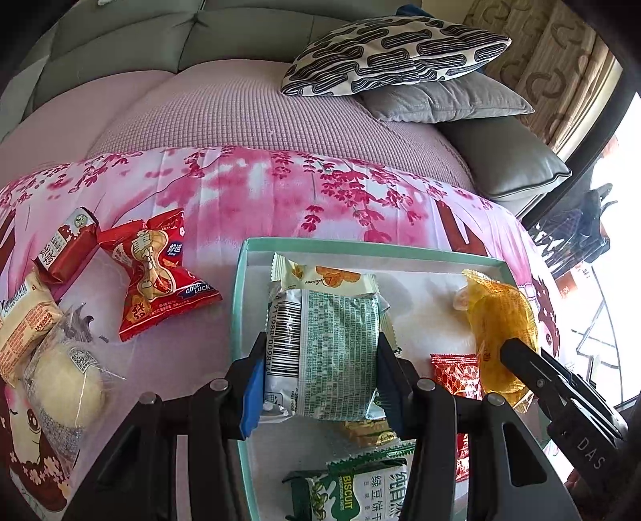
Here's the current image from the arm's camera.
Which is the closer of the two, the mint-rimmed white box seen at (239, 321) or the green-and-silver packet seen at (341, 341)? Use a full sentence.
Comparing how far the mint-rimmed white box seen at (239, 321) and the green-and-silver packet seen at (341, 341) are from the camera, the nearer is the green-and-silver packet.

The point at (160, 252) or the point at (220, 281): which one is nearer the camera? Use a full sentence.
Out of the point at (160, 252) and the point at (220, 281), closest to the camera is the point at (160, 252).

Estimate the true distance between the red peanut packet seen at (156, 277) and the mint-rimmed white box seen at (239, 321). Use a full sentence.
In the real scene, the red peanut packet seen at (156, 277) and the mint-rimmed white box seen at (239, 321) are separated by 57 millimeters, point to point.

Tell me how far into the scene the point at (413, 210) sits, measured from the camera. Use a full sentence.
In this image, the depth of the point at (413, 210) is roughly 267 millimeters.

